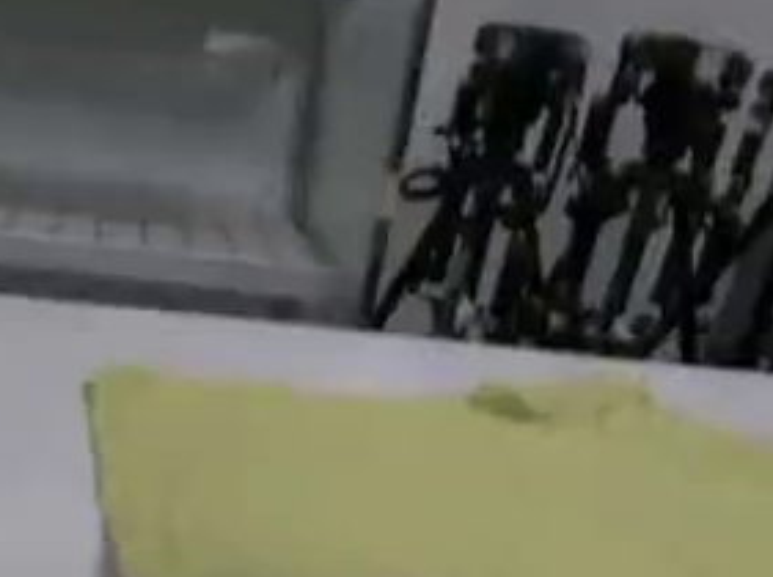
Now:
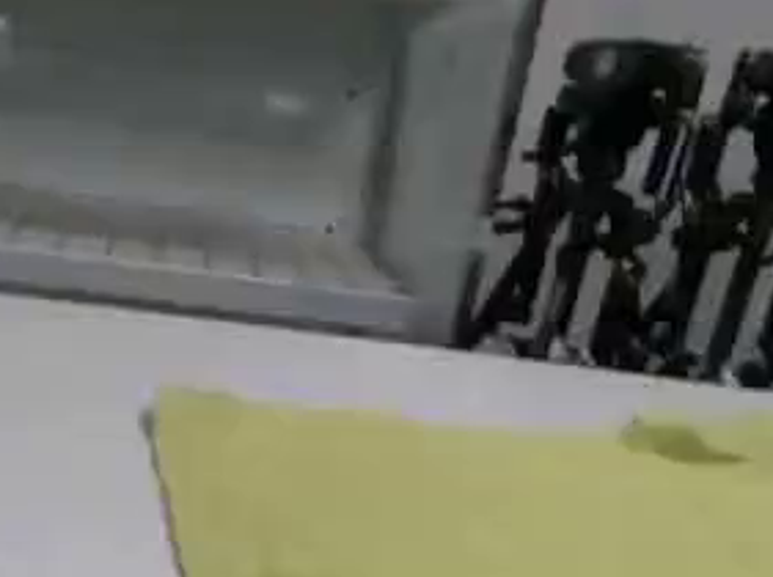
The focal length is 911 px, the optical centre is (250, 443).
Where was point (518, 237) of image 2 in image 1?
[434, 204]
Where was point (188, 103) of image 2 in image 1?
[123, 80]
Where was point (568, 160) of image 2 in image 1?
[477, 133]
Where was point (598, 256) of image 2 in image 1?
[499, 225]
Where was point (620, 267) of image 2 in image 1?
[516, 237]
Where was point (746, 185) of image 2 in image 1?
[637, 154]
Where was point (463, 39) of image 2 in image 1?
[372, 27]
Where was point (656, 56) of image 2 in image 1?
[545, 41]
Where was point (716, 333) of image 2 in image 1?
[610, 291]
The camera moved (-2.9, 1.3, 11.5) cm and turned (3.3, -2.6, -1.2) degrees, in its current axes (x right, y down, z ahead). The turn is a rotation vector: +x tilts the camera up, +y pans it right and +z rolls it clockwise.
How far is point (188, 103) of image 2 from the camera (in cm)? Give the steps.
In image 1: (123, 80)
Lens distortion: small
With the camera's turn undone = (123, 80) rotated by (-3.3, 2.6, 1.2) degrees = (174, 139)
Parallax in y = 139 - 103 = 36 px
Pixels from centre = 139 - 443 = -304 px
Depth = (focal length * move down - pixels from centre * move ahead) / parallax = (911 * 1.3 - (-304) * 11.5) / 36 = (1184.3 - (-3496)) / 36 = 4680.3 / 36 = 130.0 cm
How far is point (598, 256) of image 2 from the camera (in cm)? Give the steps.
In image 1: (499, 225)
Lens distortion: small
With the camera's turn undone = (499, 225) rotated by (-3.3, 2.6, 1.2) degrees = (545, 283)
Parallax in x = 545 - 598 = -53 px
Pixels from centre = 545 - 250 = 295 px
Depth = (focal length * move right - pixels from centre * move ahead) / parallax = (911 * (-2.9) - 295 * 11.5) / (-53) = (-2641.9 - 3392.5) / (-53) = -6034.4 / (-53) = 113.9 cm
